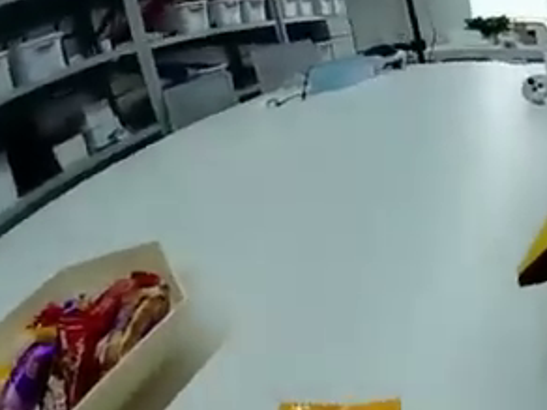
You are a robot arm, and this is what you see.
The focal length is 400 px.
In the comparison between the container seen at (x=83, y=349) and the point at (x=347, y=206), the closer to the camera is the container seen at (x=83, y=349).
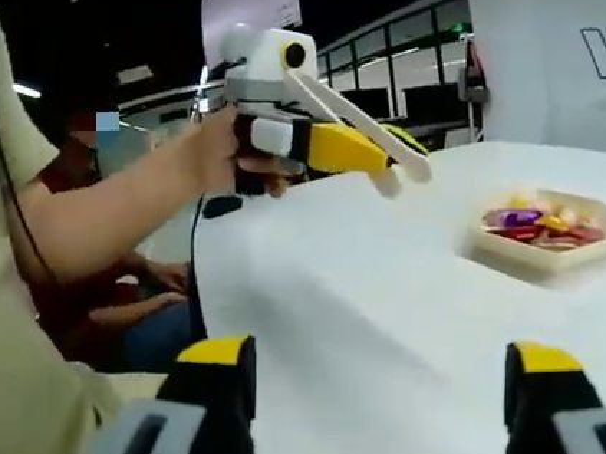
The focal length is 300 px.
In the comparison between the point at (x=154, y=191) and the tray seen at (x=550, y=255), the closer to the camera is the tray seen at (x=550, y=255).
